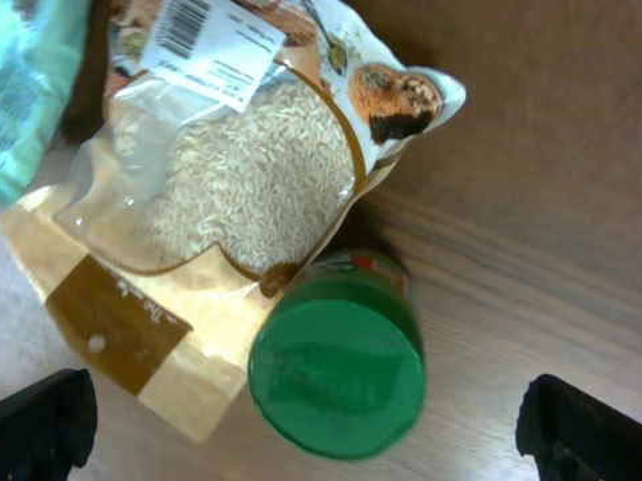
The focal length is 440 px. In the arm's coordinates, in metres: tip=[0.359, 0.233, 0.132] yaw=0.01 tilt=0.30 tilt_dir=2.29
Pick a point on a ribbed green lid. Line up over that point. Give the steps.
Ribbed green lid: pixel (336, 362)
Going straight down, the gripper lands at: (335, 306)
Gap right in the picture ≈ 0.001 m
Gap up in the picture ≈ -0.021 m
Picture right, in the arm's axes = (cos(yaw), sin(yaw)) = (cos(0.01), sin(0.01)) = (1.000, 0.010)
Picture up, in the arm's axes = (-sin(yaw), cos(yaw)) = (-0.010, 1.000)
Move = gap right × picture right + gap up × picture up = 0.001 × (1.000, 0.010) + (-0.021) × (-0.010, 1.000) = (0.001, -0.021) m
New position = tip + move = (0.359, 0.233) + (0.001, -0.021) = (0.360, 0.212) m
Length of the move = √(0.001² + (-0.021)²) = 0.021 m
Lined up before moving (within 0.02 m)? 0.021 ≥ 0.02, so no
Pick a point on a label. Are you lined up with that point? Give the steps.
Label: pixel (211, 48)
Going straight down, the gripper lands at: (335, 306)
Gap right in the picture ≈ -0.060 m
Gap up in the picture ≈ 0.096 m
Picture right, in the arm's axes = (cos(yaw), sin(yaw)) = (cos(0.01), sin(0.01)) = (1.000, 0.010)
Picture up, in the arm's axes = (-sin(yaw), cos(yaw)) = (-0.010, 1.000)
Move = gap right × picture right + gap up × picture up = -0.060 × (1.000, 0.010) + 0.096 × (-0.010, 1.000) = (-0.061, 0.095) m
New position = tip + move = (0.359, 0.233) + (-0.061, 0.095) = (0.298, 0.328) m
Length of the move = √((-0.061)² + 0.095²) = 0.113 m
Lined up (within 0.02 m)? 0.113 ≥ 0.02, so no
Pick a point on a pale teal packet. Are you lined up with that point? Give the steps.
Pale teal packet: pixel (3, 47)
Going straight down, the gripper lands at: (335, 306)
Gap right in the picture ≈ -0.172 m
Gap up in the picture ≈ 0.103 m
Picture right, in the arm's axes = (cos(yaw), sin(yaw)) = (cos(0.01), sin(0.01)) = (1.000, 0.010)
Picture up, in the arm's axes = (-sin(yaw), cos(yaw)) = (-0.010, 1.000)
Move = gap right × picture right + gap up × picture up = -0.172 × (1.000, 0.010) + 0.103 × (-0.010, 1.000) = (-0.173, 0.101) m
New position = tip + move = (0.359, 0.233) + (-0.173, 0.101) = (0.186, 0.334) m
Length of the move = √((-0.173)² + 0.101²) = 0.200 m
Lined up (within 0.02 m)? 0.200 ≥ 0.02, so no
